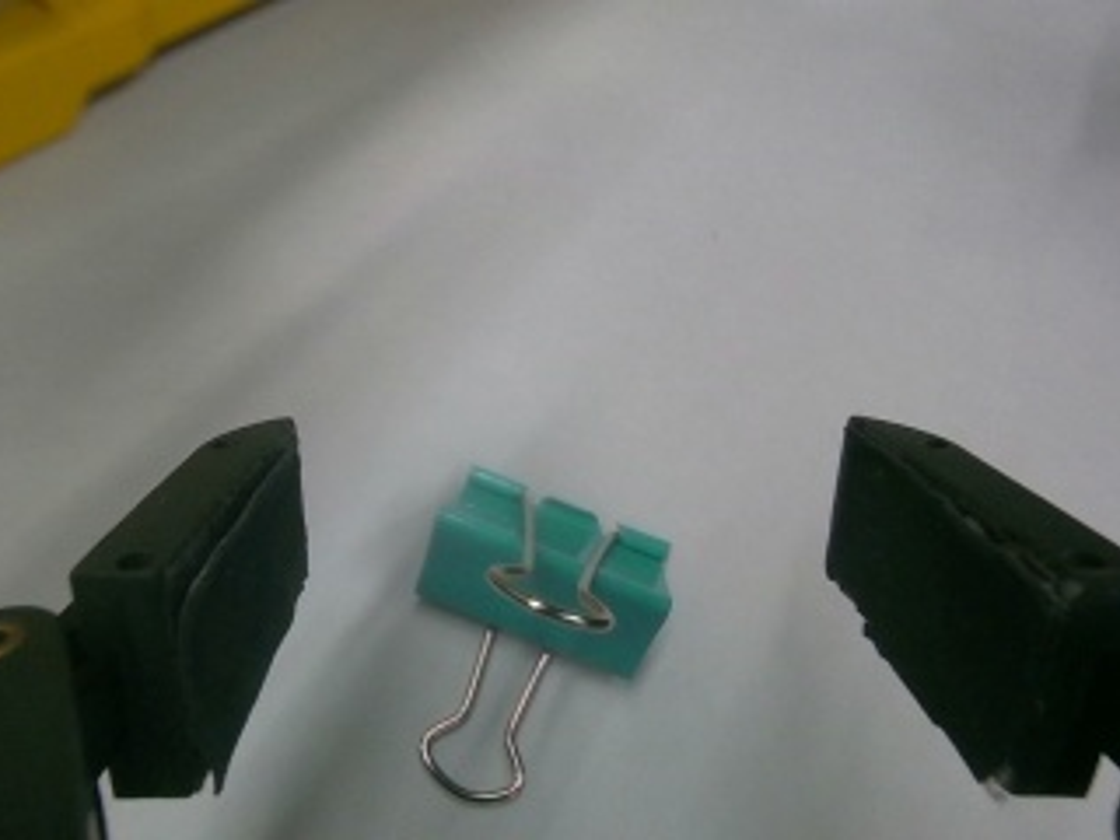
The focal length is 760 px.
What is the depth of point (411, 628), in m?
0.140
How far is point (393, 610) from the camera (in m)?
0.141
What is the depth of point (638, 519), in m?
0.159
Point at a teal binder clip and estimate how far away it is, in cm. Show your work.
Pixel: (533, 572)
Edges: (461, 797), (575, 507)
Size in pixels = sqrt((575 - 461)^2 + (797 - 507)^2) = 312 px
Physical size ≈ 5.5 cm
Depth = focal length * physical size / size in pixels = 760 * 5.5 / 312 = 13.4 cm
